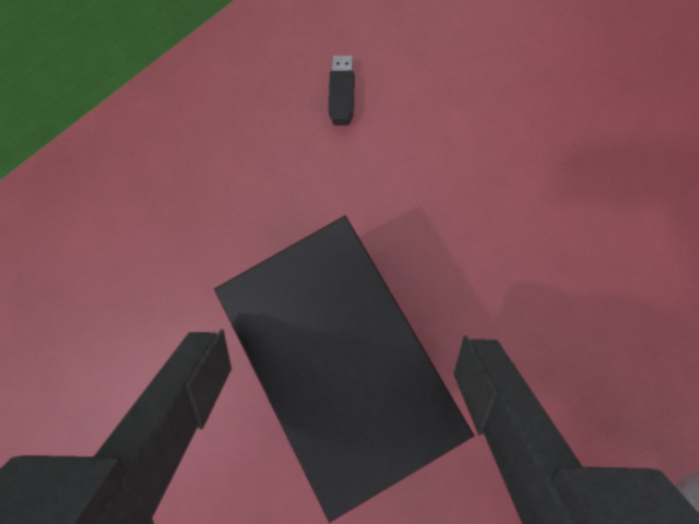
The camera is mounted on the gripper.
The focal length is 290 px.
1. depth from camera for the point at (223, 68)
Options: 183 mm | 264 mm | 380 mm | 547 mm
183 mm
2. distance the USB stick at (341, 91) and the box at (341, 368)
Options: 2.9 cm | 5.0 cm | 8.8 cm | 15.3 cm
15.3 cm
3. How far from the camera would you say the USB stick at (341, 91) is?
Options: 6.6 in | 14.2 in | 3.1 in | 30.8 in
6.6 in
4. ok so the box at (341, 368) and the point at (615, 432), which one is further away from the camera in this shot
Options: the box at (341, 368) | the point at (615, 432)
the point at (615, 432)
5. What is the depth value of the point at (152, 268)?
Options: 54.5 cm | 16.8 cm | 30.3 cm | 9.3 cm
16.8 cm
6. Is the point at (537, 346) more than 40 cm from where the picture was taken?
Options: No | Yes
No
